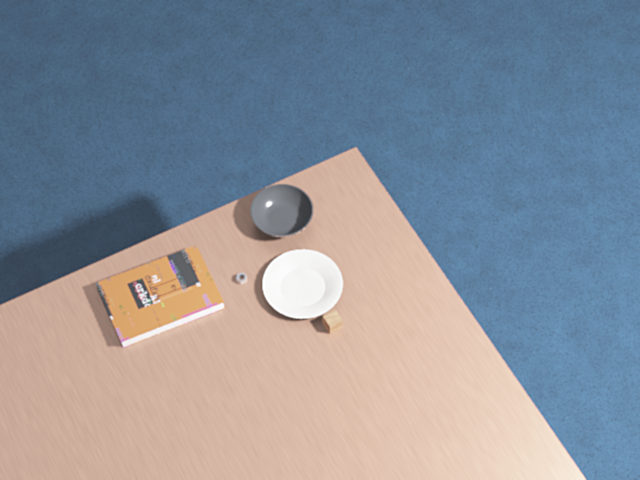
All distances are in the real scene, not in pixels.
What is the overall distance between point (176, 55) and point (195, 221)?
114.2 centimetres

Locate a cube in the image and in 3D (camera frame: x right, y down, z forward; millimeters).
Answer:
(332, 321), at (24, 156, 2774)

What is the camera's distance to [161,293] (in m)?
2.813

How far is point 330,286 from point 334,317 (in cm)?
8.3

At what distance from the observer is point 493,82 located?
154.07 inches

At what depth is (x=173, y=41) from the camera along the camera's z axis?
399.0cm

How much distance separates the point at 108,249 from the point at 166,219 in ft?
0.547

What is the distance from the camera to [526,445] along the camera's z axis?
8.747 feet

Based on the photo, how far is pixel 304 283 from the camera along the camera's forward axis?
9.343ft

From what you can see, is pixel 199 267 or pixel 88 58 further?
pixel 88 58

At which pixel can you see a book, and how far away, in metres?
(159, 296), 2.809 metres

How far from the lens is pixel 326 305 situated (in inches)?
110.59

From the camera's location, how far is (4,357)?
2763 millimetres

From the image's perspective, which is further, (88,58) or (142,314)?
(88,58)

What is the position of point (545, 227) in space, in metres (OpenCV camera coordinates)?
(0.571, -0.032, 3.662)

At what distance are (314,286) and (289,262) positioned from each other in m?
0.072

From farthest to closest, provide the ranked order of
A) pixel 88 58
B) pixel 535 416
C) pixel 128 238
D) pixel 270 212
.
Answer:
1. pixel 88 58
2. pixel 128 238
3. pixel 270 212
4. pixel 535 416

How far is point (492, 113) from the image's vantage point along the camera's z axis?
3.857 metres

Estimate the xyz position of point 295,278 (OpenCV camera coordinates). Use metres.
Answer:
(-0.048, 0.076, 2.854)
